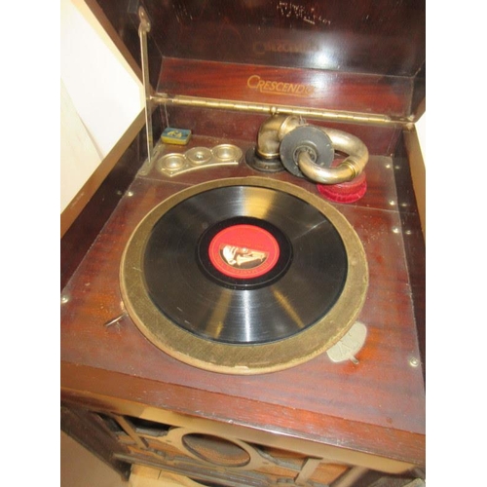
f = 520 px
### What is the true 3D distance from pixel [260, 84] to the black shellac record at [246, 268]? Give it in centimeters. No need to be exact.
33cm

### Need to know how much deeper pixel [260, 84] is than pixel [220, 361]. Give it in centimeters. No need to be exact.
26cm

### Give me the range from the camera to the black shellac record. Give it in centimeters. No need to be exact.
65cm

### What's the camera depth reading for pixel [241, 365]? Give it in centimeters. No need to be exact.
55cm

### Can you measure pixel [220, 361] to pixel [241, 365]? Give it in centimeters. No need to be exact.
2cm

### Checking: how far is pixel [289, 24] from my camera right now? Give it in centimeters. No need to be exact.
74cm

